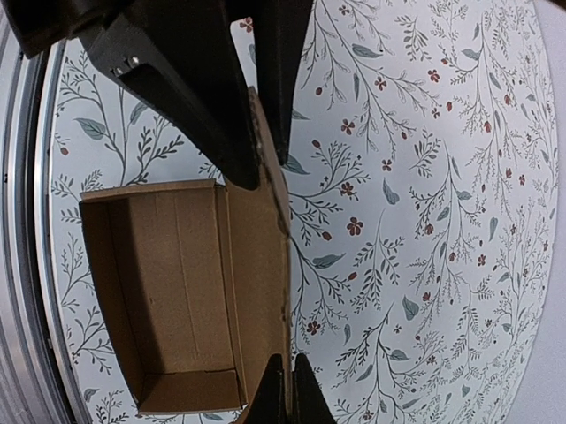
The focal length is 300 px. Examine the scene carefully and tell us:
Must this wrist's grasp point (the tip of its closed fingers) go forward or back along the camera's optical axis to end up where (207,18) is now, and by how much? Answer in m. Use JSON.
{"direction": "back", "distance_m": 0.037}

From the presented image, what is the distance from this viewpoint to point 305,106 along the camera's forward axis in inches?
10.15

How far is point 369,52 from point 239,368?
12.81 inches

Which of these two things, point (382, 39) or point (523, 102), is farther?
point (523, 102)

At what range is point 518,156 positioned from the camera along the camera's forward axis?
1.112 ft

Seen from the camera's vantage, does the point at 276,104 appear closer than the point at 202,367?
Yes

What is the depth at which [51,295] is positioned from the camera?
0.218 meters

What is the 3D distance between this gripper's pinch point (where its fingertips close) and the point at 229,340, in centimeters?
17.8

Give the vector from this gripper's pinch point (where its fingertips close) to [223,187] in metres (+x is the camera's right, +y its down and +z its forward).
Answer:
(-0.046, -0.069, 0.124)

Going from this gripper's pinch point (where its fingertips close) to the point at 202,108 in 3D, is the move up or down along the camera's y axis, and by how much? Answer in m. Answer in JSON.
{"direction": "up", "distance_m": 0.079}

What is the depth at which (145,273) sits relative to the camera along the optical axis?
0.230 meters

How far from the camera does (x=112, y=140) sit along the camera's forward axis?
0.219m

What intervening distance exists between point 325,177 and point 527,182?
0.337m

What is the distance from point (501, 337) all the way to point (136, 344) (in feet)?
1.643

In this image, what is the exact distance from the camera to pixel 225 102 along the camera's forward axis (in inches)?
2.94

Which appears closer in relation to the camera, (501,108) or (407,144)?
(407,144)

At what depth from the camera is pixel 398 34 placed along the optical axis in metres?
0.277

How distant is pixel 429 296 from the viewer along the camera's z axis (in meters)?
0.309

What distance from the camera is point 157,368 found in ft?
0.784

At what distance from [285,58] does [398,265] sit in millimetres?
259

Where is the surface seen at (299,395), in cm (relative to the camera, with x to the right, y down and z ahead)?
(0.4, 4.8, 6.8)

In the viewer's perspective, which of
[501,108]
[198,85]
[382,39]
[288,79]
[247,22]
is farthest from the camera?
[501,108]

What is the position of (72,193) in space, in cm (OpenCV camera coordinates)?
(-18.1, -1.4, 21.3)

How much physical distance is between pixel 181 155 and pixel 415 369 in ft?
1.170

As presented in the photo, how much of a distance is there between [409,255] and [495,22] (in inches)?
15.26

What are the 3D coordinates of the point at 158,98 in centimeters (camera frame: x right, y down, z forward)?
(-4.2, -3.8, 9.1)

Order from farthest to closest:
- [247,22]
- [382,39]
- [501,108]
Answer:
[501,108], [382,39], [247,22]
